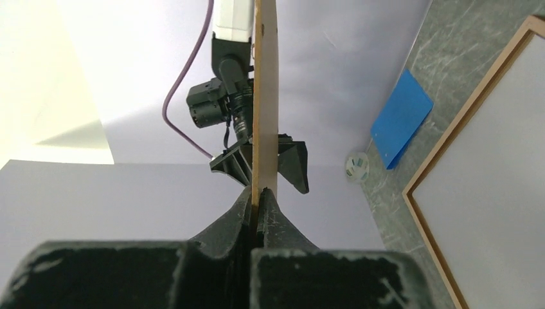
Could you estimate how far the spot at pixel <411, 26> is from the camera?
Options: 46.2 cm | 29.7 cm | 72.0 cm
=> 72.0 cm
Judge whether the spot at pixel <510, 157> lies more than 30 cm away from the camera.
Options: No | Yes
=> Yes
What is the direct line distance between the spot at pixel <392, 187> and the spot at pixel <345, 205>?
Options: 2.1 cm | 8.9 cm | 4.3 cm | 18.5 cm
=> 18.5 cm
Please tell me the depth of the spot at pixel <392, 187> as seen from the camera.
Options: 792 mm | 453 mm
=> 792 mm
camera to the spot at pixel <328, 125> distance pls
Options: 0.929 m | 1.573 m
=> 0.929 m
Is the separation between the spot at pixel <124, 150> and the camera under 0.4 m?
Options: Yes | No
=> No
